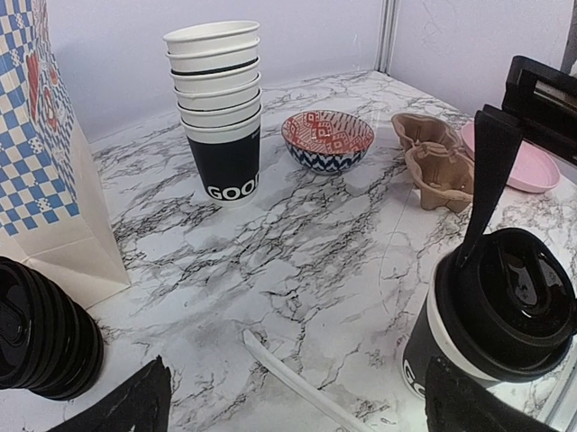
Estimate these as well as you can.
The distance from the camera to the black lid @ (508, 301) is 0.115 meters.
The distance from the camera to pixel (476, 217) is 0.122 meters.
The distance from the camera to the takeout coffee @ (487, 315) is 0.113 meters.
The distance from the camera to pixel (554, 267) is 0.123 meters.
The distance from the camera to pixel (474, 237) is 0.126 meters.
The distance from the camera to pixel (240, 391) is 0.206 meters.
